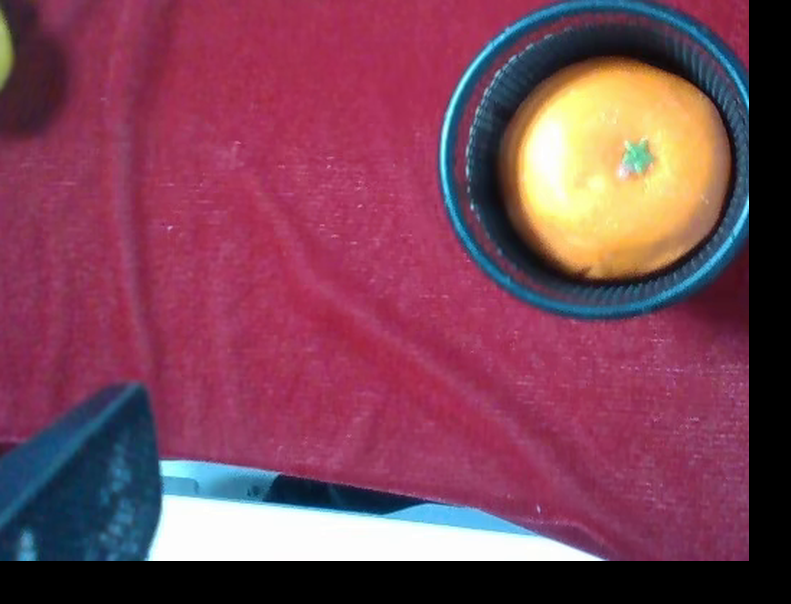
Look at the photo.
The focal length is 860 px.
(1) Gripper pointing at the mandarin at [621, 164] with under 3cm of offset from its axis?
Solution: no
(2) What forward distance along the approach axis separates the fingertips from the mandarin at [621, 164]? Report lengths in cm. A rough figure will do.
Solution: 15
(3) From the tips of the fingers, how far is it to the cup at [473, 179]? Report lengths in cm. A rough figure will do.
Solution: 15
